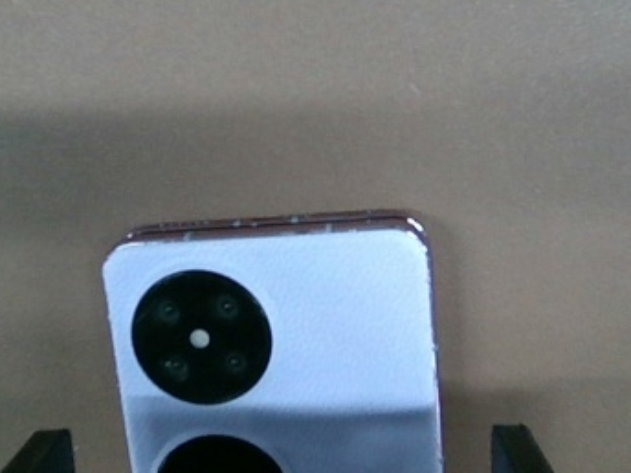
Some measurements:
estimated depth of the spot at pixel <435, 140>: 6 in
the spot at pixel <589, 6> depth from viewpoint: 6 in
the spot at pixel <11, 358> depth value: 7 in
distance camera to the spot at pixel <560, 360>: 7 in
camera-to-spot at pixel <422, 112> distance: 6 in
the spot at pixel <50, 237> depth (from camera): 7 in
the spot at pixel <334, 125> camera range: 6 in
